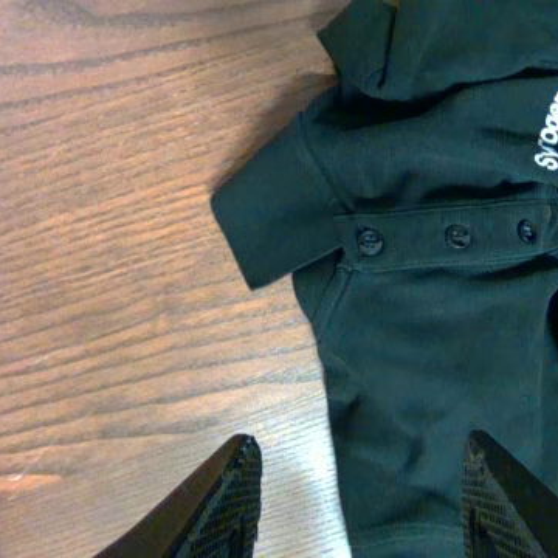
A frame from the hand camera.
Operator: How far is the black garment at <543, 206> laterally from where the fingertips are? [centimetres] Positive means right.
Robot: 9.9
Operator: In this picture, how far from the camera is the black garment at <543, 206>? [centimetres]
Robot: 25.7
